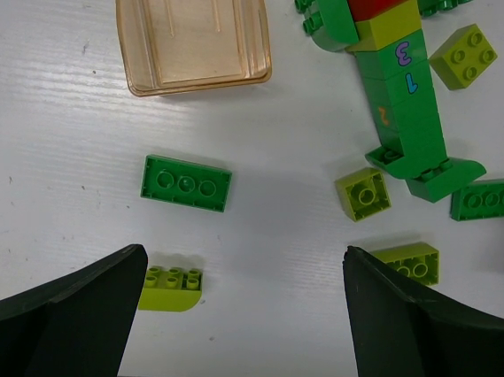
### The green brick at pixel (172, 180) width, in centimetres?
3.2 centimeters

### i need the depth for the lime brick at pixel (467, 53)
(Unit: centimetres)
25.0 centimeters

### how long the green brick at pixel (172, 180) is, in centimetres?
6.4 centimeters

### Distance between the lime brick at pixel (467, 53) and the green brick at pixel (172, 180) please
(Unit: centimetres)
23.5 centimeters

